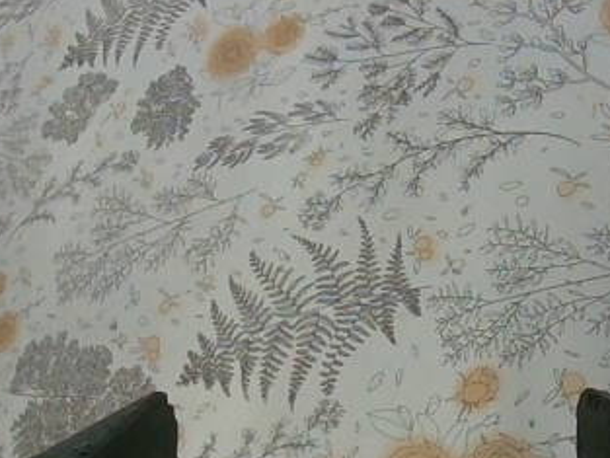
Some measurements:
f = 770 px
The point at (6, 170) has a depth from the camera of 0.616 m.
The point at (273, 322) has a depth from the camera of 0.431 m.
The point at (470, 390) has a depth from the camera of 0.355 m.
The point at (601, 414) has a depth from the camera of 0.127 m.
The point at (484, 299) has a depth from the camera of 0.370 m.
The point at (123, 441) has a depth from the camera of 0.118 m.
